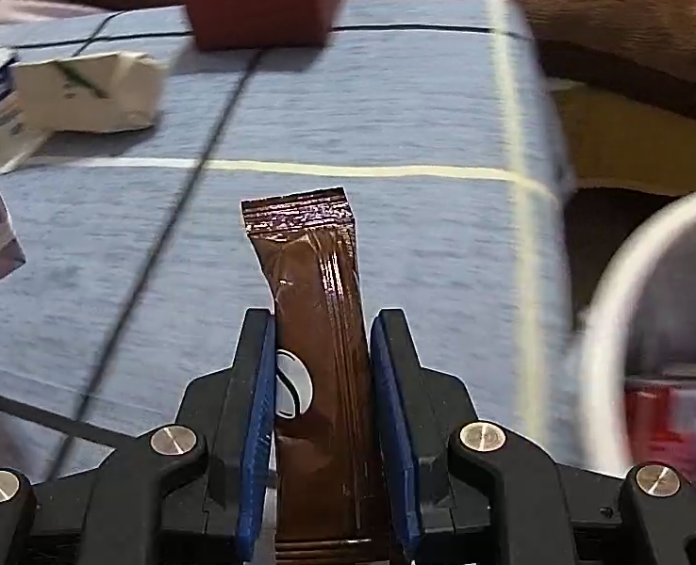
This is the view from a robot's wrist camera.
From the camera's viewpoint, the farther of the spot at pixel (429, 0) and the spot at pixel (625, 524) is the spot at pixel (429, 0).
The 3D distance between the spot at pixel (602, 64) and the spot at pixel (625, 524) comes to 21.9 inches.
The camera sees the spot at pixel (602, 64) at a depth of 20.3 inches.
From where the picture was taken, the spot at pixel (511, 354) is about 7.9 inches away.
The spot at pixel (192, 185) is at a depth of 11.0 inches.
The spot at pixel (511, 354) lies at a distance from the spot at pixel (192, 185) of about 6.8 inches.
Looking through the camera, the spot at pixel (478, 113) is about 11.5 inches away.
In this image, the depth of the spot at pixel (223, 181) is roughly 11.0 inches.
